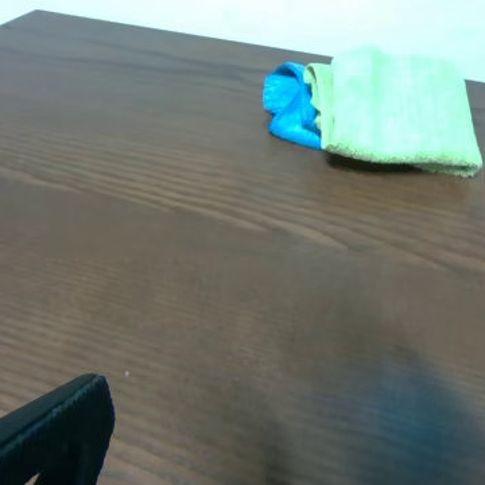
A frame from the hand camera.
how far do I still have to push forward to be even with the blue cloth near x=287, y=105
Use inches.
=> around 14.5 in
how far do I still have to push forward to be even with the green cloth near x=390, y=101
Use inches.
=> around 12.8 in
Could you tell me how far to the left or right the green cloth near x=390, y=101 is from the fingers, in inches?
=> right by 2.8 in
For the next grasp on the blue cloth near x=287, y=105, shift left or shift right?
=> left
